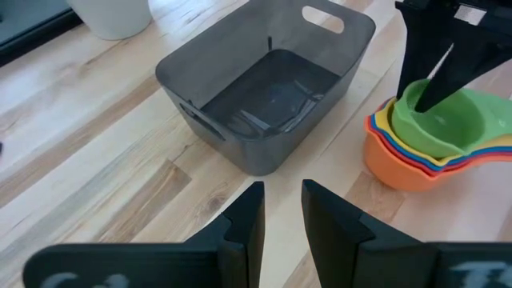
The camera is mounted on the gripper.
Question: Quick one: in the hand's frame, is the basket @ (268, 88) up or down from the tool line, and how far in meters?
Answer: 0.013 m up relative to the gripper axis.

Question: How far to the left or right of where the gripper is pointing is the bowl @ (452, 124) in meters?
Answer: It's 0.155 m right.

Question: In the direction the gripper is pointing, how far off is the basket @ (268, 88) in meters?
Answer: 0.231 m in the pointing direction.

Question: how far ahead of the gripper tips is the bowl @ (452, 124) along its axis
(in meters)
Answer: The bowl @ (452, 124) is 0.116 m ahead.

